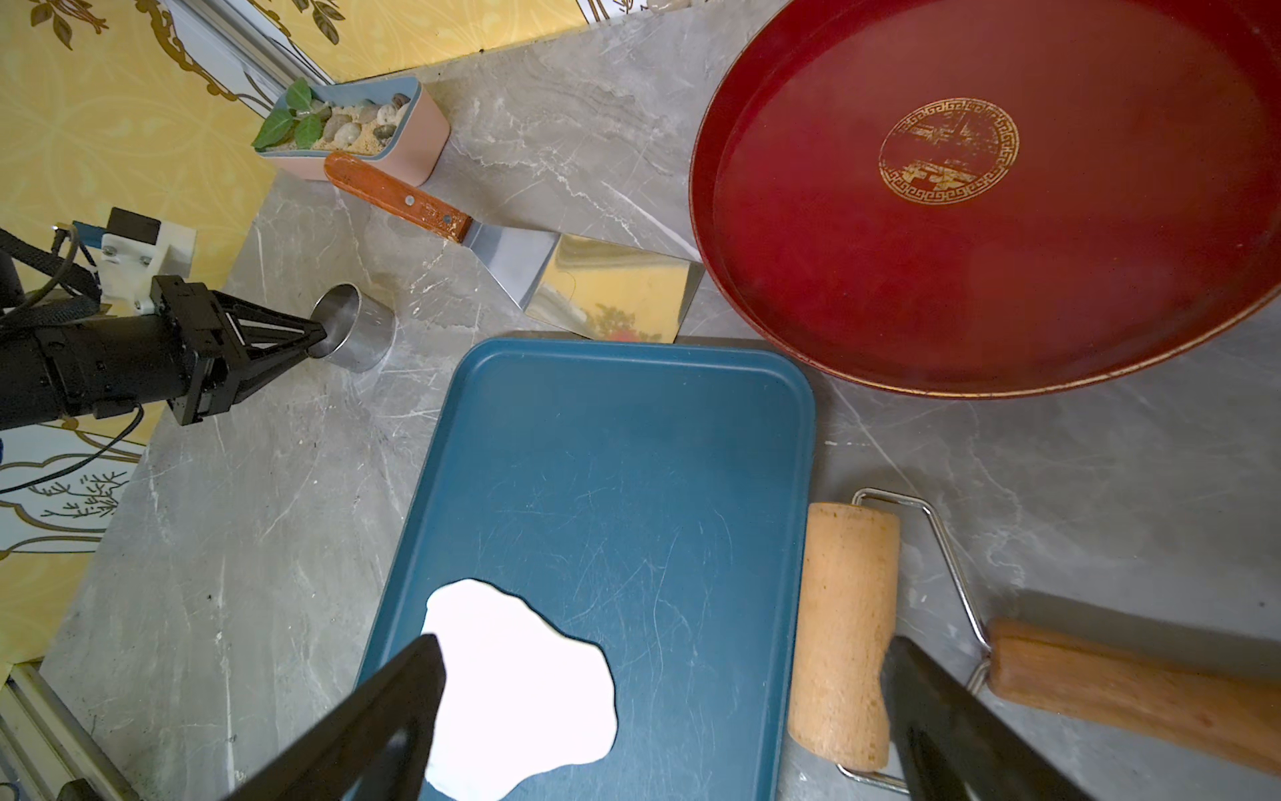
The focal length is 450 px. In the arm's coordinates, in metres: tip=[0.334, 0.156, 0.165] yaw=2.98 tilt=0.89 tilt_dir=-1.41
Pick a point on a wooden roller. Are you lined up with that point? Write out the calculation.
Wooden roller: pixel (842, 625)
Going straight down, the gripper lands at: (767, 619)
Error right in the picture ≈ 0.035 m
Error up in the picture ≈ 0.001 m
Picture right, in the arm's axes = (cos(yaw), sin(yaw)) = (cos(2.98), sin(2.98)) = (-0.987, 0.161)
Picture up, in the arm's axes = (-sin(yaw), cos(yaw)) = (-0.161, -0.987)
Move = error right * picture right + error up * picture up = 0.035 * (-0.987, 0.161) + 0.001 * (-0.161, -0.987) = (-0.035, 0.005) m
New position = tip + move = (0.334, 0.156) + (-0.035, 0.005) = (0.299, 0.161) m
Length of the move = sqrt((-0.035)^2 + 0.005^2) = 0.035 m
Lined up (within 0.02 m)? 0.035 >= 0.02, so no
